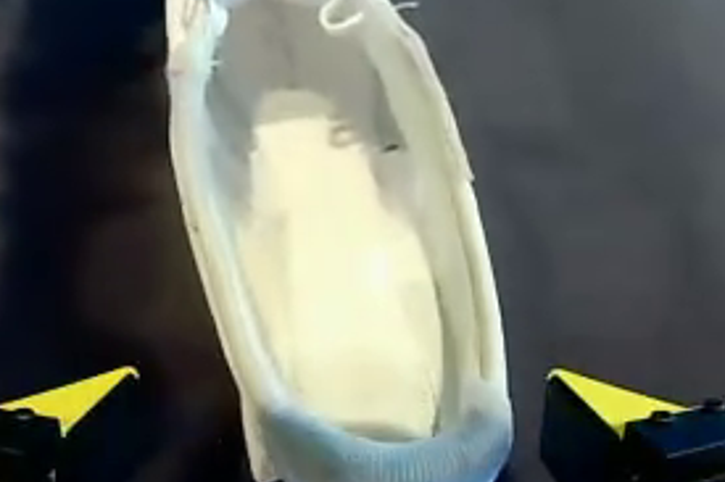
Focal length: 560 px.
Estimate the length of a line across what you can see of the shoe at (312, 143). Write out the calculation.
Actual span ≈ 7.6 cm
Edges: (174, 168), (452, 119)
Apparent span = √((452 − 174)² + (168 − 119)²) = 282 px
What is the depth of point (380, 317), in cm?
21.1
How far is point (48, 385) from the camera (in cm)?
20.5
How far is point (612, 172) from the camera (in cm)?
24.8
